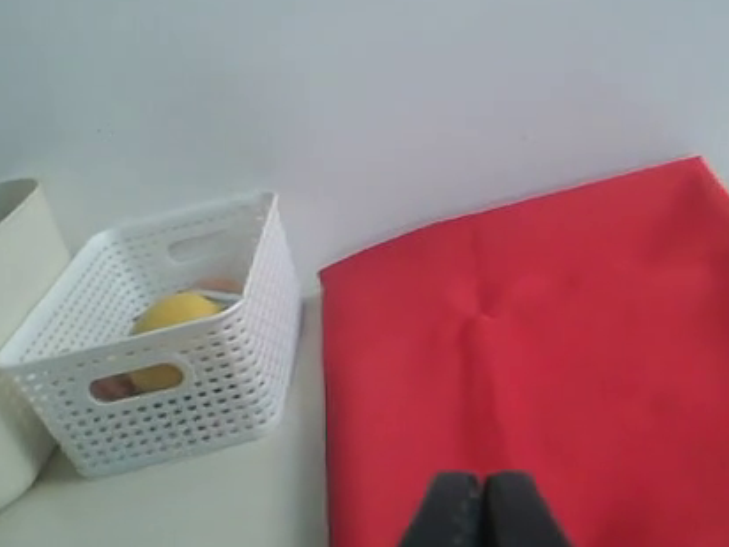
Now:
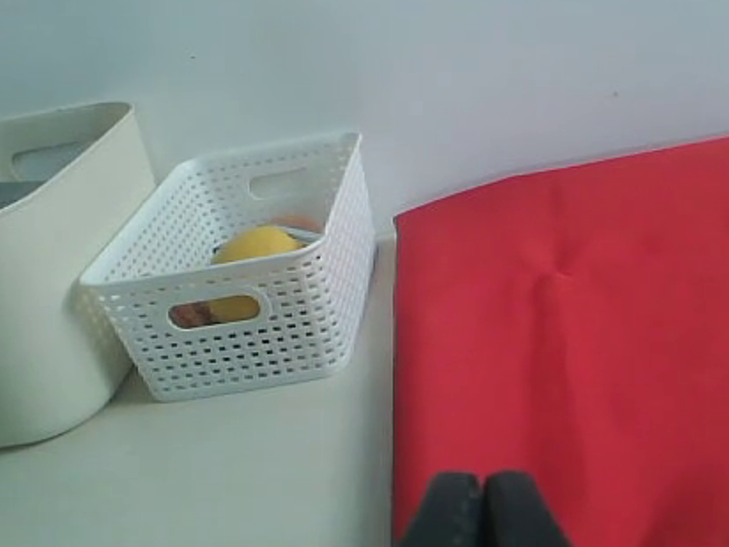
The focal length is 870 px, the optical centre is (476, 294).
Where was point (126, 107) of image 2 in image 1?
[33, 183]
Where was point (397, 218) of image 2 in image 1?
[321, 273]
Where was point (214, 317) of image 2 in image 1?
[138, 388]
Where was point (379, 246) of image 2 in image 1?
[305, 303]
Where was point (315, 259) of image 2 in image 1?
[236, 321]
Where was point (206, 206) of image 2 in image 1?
[124, 275]
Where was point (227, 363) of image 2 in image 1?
[153, 433]
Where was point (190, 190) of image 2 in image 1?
[106, 261]
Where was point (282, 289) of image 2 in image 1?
[204, 354]
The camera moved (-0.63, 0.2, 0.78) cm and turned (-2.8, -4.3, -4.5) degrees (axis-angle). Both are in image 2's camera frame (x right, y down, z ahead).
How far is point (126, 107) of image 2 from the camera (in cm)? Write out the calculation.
In image 1: (33, 183)
Lens distortion: small
Without the rotation = (33, 183) rotated by (2.8, 4.3, 4.5) degrees = (120, 113)
Disparity in x = 120 - 126 = -6 px, too small to triangulate
Depth by eye ≈ 65.8 cm
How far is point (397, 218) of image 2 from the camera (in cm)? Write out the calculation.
In image 1: (321, 273)
Lens distortion: small
Without the rotation = (321, 273) rotated by (2.8, 4.3, 4.5) degrees = (391, 221)
Disparity in x = 391 - 397 = -6 px, too small to triangulate
Depth by eye ≈ 70.2 cm
